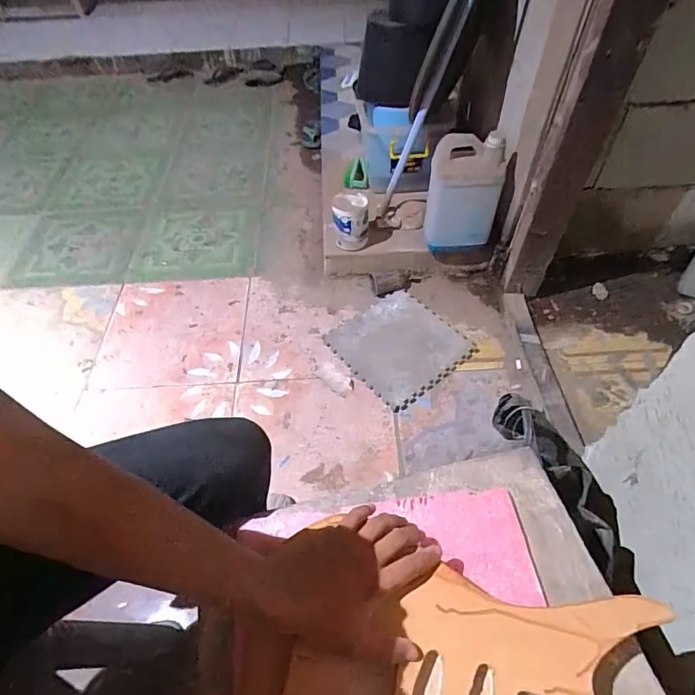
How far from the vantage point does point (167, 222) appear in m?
1.548

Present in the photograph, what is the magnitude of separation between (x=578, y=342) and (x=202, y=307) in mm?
1054

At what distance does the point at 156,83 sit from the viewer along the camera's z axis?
2.031m

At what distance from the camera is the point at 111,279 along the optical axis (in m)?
1.398

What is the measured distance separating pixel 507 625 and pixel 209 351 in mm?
993

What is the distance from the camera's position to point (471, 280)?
136.3 centimetres

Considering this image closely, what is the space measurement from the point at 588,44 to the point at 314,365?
866 mm

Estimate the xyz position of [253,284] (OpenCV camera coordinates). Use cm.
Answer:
(-28.0, -18.8, 135.5)

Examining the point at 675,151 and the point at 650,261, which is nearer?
the point at 675,151

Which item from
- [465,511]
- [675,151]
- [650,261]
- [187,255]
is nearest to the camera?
[465,511]

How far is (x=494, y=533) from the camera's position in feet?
1.755

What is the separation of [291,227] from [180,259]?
1.268 feet

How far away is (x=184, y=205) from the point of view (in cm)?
159.2

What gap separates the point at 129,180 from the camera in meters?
1.822

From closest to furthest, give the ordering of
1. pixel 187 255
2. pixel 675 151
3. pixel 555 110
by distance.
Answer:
pixel 555 110, pixel 675 151, pixel 187 255

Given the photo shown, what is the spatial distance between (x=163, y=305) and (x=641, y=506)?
49.01 inches

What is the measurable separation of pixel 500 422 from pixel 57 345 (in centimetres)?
117.8

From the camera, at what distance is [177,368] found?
3.899ft

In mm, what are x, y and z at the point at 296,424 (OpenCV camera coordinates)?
(-123, 187, 1095)

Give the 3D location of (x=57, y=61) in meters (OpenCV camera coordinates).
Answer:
(-1.406, -1.387, 2.196)

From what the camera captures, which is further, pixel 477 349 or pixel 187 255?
pixel 187 255

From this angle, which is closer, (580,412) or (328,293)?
(580,412)

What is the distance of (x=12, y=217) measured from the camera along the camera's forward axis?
63.38 inches
